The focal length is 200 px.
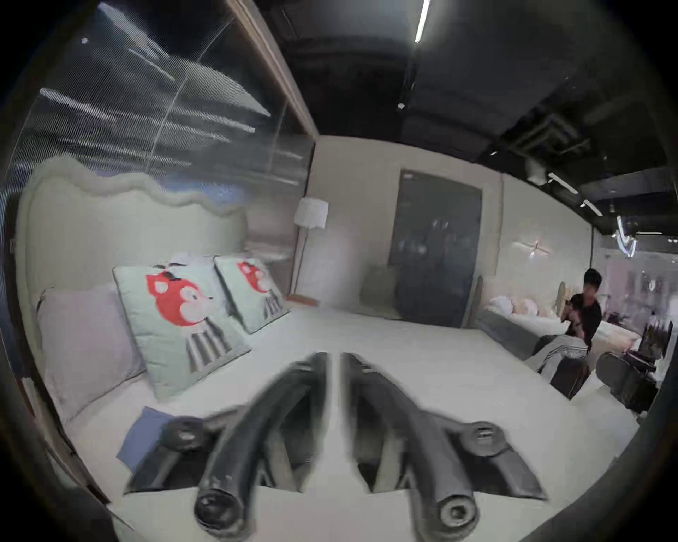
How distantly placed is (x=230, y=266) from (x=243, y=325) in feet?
0.970

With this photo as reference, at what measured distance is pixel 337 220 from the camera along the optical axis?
2.895 m

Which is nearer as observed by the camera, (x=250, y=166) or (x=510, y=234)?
(x=250, y=166)

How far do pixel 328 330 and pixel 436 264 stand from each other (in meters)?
2.387

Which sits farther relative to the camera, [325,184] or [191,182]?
[325,184]

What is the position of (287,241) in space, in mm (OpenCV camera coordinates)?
(-691, -387, 2593)

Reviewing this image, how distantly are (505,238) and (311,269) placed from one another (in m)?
3.293

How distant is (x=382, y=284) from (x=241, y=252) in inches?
56.79

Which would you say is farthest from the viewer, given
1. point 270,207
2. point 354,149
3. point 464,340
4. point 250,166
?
point 354,149

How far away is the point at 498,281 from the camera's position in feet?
8.308

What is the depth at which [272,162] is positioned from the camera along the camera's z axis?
177.6cm

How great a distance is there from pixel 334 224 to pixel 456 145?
226.6 cm

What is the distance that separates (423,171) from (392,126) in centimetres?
94.3

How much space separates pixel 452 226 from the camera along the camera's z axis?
2745 mm

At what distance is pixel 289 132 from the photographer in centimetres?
194.1

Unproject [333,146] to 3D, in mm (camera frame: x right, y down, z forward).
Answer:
(-98, -1979, 2820)

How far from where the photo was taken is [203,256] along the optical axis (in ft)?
3.235

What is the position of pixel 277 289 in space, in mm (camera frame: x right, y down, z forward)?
(-374, 114, 1165)

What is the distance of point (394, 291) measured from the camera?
2.123 meters

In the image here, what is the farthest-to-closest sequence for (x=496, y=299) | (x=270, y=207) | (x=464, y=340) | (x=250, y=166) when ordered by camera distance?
(x=496, y=299), (x=270, y=207), (x=250, y=166), (x=464, y=340)

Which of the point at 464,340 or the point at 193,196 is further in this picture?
the point at 464,340

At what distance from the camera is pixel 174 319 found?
1.451ft

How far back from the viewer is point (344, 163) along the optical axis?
9.272 ft
